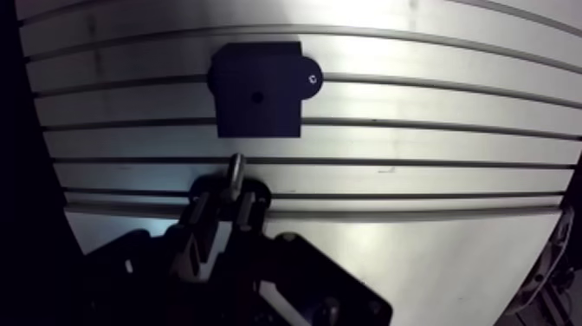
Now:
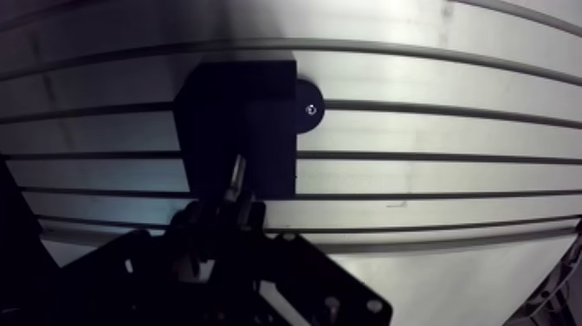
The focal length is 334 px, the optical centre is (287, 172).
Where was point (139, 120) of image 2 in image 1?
[172, 91]
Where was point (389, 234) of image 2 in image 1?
[382, 202]
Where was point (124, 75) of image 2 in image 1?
[164, 52]
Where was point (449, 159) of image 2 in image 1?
[429, 127]
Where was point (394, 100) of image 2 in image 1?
[378, 73]
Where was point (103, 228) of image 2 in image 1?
[127, 197]
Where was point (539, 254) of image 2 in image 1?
[527, 231]
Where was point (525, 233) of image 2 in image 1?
[510, 208]
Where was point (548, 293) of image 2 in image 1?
[542, 277]
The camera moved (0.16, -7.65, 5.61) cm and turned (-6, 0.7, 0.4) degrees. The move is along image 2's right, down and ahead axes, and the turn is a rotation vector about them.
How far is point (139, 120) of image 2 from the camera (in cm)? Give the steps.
In image 1: (172, 91)
Lens distortion: too large to triangulate
Estimated depth ≈ 27.0 cm
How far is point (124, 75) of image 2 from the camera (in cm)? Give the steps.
In image 1: (164, 52)
Lens distortion: too large to triangulate
Estimated depth ≈ 24.3 cm
